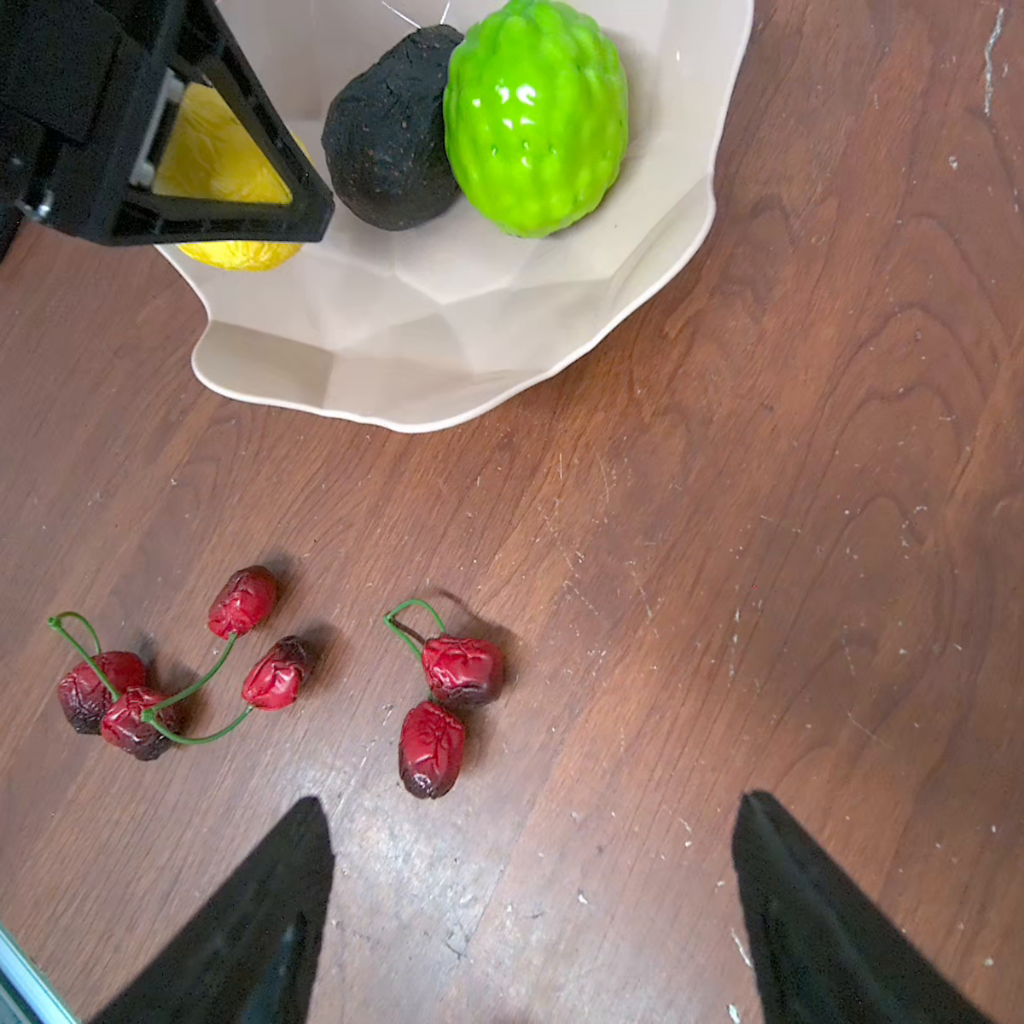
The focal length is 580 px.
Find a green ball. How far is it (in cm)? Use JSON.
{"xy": [534, 101], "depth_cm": 20.1}
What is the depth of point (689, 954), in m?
0.198
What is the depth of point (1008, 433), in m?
0.213
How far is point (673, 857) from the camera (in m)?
0.206
